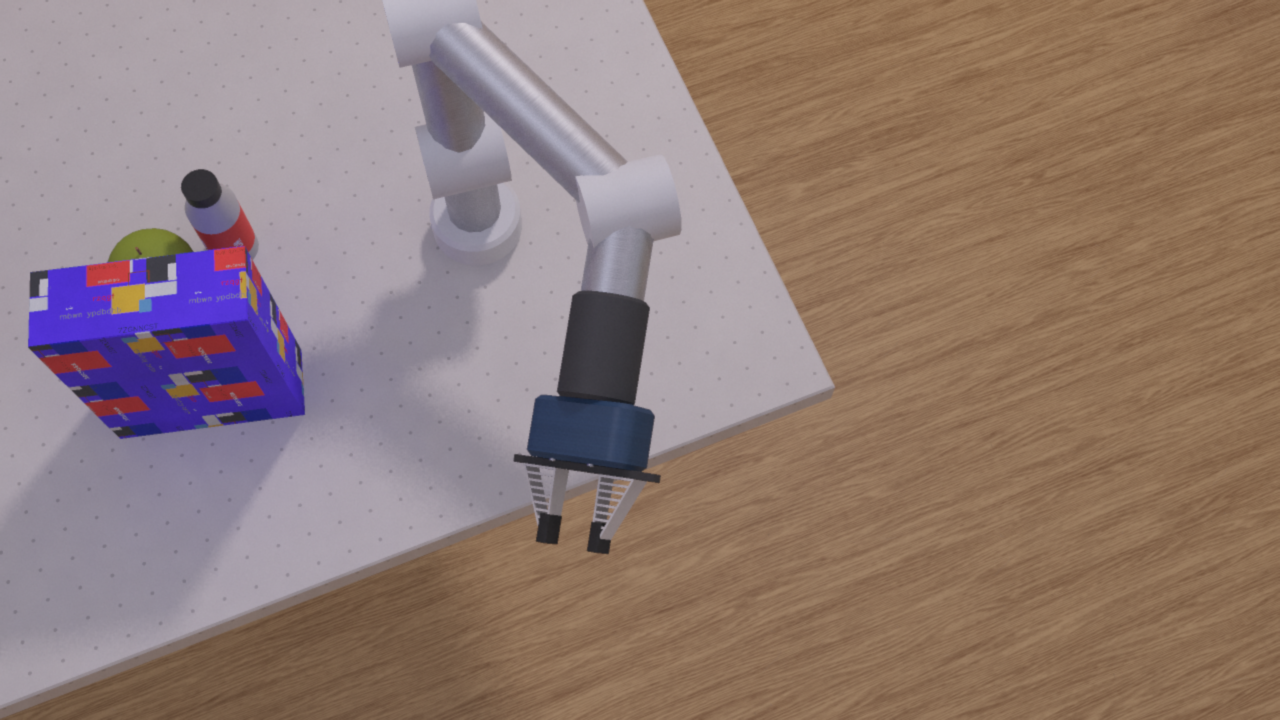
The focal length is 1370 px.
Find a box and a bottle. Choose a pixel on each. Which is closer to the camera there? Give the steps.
Box: at (168, 341), depth ≈ 100.0 cm
Bottle: at (216, 213), depth ≈ 114.2 cm
Comparison: 100.0 < 114.2
Answer: box
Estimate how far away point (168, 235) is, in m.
1.167
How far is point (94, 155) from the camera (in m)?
1.264
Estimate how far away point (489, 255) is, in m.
1.209
